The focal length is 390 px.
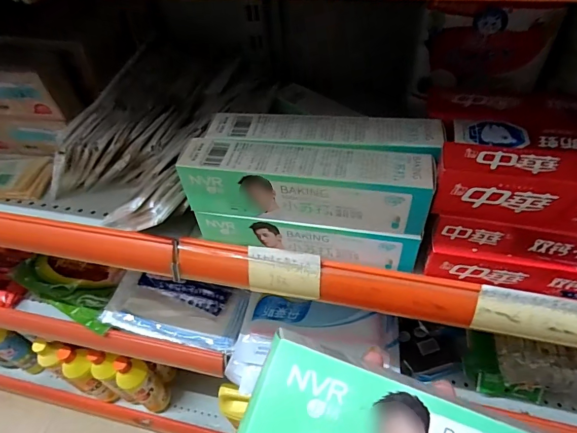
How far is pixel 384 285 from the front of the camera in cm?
36.6

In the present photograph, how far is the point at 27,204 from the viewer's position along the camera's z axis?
1.580ft

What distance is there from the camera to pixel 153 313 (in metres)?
0.66

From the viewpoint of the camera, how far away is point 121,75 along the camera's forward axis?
0.47 m

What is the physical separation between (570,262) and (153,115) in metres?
0.44

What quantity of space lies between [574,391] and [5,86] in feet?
2.56

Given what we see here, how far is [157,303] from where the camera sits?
2.166ft

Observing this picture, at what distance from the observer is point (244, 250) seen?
1.242 ft

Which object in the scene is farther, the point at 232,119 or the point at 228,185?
the point at 232,119

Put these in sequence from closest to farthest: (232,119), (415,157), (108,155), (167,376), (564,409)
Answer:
(415,157) → (232,119) → (108,155) → (564,409) → (167,376)

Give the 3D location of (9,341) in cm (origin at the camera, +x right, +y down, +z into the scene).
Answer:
(-62.4, 28.1, 88.1)

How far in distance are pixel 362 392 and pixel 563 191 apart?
198 millimetres

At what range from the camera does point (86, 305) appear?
0.68 m

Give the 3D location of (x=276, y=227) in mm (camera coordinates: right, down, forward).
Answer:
(-11, 10, 360)

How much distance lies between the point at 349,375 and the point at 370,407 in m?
0.02

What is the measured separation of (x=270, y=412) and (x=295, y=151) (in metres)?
0.20

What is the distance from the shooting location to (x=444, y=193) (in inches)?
11.58

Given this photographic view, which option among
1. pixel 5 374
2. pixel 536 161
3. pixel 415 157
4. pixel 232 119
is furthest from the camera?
pixel 5 374

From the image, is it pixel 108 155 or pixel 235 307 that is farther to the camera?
pixel 235 307

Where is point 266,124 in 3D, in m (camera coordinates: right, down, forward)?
(-0.020, -0.083, 0.355)

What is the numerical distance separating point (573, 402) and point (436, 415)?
0.46 meters

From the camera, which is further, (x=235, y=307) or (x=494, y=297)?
(x=235, y=307)

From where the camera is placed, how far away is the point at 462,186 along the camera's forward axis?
28.4cm
